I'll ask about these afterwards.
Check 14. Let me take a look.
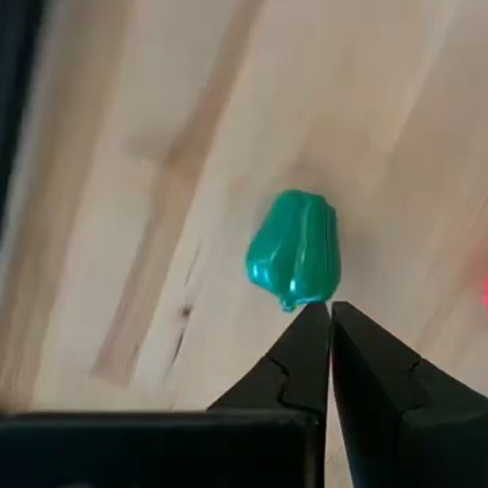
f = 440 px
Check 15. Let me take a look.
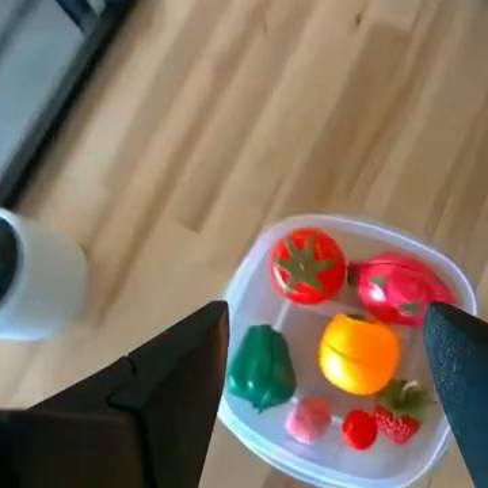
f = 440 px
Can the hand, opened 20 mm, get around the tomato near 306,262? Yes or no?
No

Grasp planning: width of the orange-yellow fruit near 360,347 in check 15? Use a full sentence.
The orange-yellow fruit near 360,347 in check 15 measures 51 mm across.

